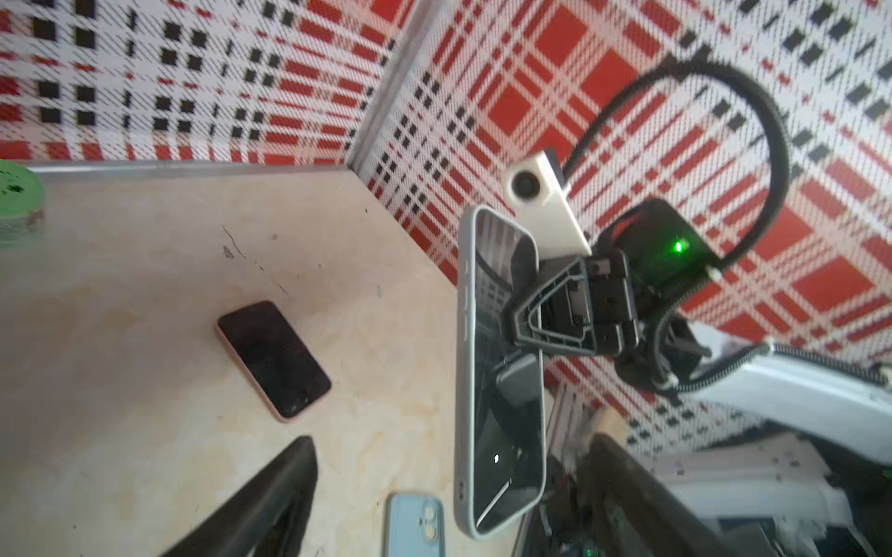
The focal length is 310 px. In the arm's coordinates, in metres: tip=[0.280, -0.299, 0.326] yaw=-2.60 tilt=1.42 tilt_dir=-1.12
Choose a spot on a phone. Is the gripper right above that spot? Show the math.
Phone: at (280, 366)
Where the gripper would land: below the image
Gap right in the image ≈ -0.063 m
Gap up in the image ≈ 0.202 m
Image right, in the arm's axes = (cos(yaw), sin(yaw)) = (cos(-2.60), sin(-2.60)) = (-0.857, -0.516)
Image up, in the arm's axes = (-sin(yaw), cos(yaw)) = (0.516, -0.857)
Move = gap right × image right + gap up × image up = -0.063 × (-0.857, -0.516) + 0.202 × (0.516, -0.857) = (0.158, -0.141) m
New position = tip + move = (0.280, -0.299) + (0.158, -0.141) = (0.438, -0.440) m
Length of the move = √(0.158² + (-0.141)²) = 0.212 m
Lined up (within 0.02 m)? 0.212 ≥ 0.02, so no
